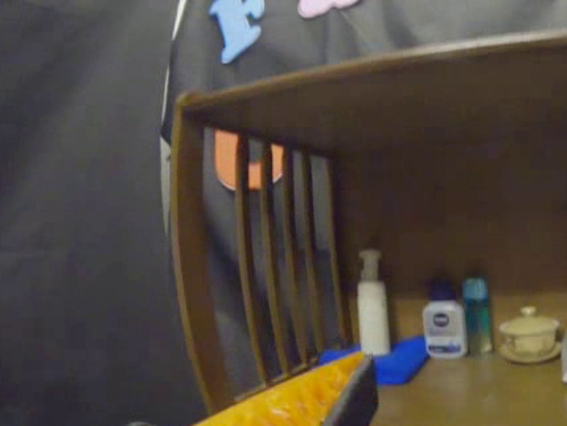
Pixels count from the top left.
Q: Not the pixel distance, the real one: how far is the countertop at column 480, row 425 from the small white-and-blue bottle at column 444, row 324 in m? A rough figure will do. Reply in plain English.
A: Going straight from the countertop at column 480, row 425 to the small white-and-blue bottle at column 444, row 324 covers 0.22 m.
Q: From this vantage point, how far off is the small white-and-blue bottle at column 444, row 324 in m? A rough figure will do. Reply in plain English.
A: From where the picture was taken, the small white-and-blue bottle at column 444, row 324 is about 0.55 m away.
Q: At what distance from the camera does the small lidded cream pot at column 530, row 334 appear in m? A rough figure will do. Reply in plain English.
A: From where the picture was taken, the small lidded cream pot at column 530, row 334 is about 0.45 m away.
Q: How far back from the lens is the countertop at column 480, row 425 in m? A rough figure will do. Reply in plain English.
A: The countertop at column 480, row 425 lies at roughly 0.34 m from the camera.
Q: Which of the spot at pixel column 214, row 220 and the spot at pixel column 374, row 197 is at the greater distance from the camera? Reply in plain English.
A: Seen from the camera, of the spot at pixel column 214, row 220 and the spot at pixel column 374, row 197 the further one is the spot at pixel column 214, row 220.
